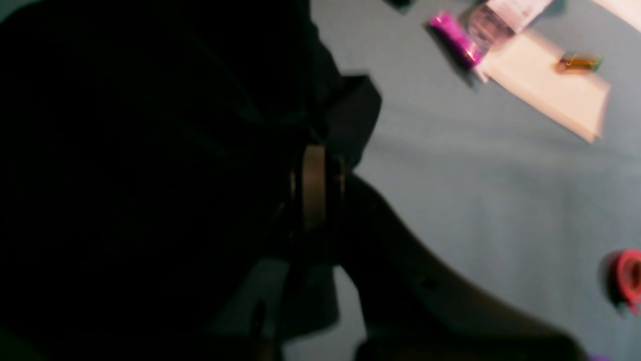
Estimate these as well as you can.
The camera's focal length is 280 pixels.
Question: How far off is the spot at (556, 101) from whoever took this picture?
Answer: Measured from the camera, the spot at (556, 101) is 28.0 cm away.

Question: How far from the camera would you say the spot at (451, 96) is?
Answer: The camera sees the spot at (451, 96) at a depth of 26.0 cm.

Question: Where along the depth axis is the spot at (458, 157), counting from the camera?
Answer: From the viewpoint of this photo, the spot at (458, 157) is 24.4 cm away.

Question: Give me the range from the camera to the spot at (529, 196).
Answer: The spot at (529, 196) sits 24.7 cm from the camera.

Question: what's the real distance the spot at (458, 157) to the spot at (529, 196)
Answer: The distance of the spot at (458, 157) from the spot at (529, 196) is about 7.5 cm.

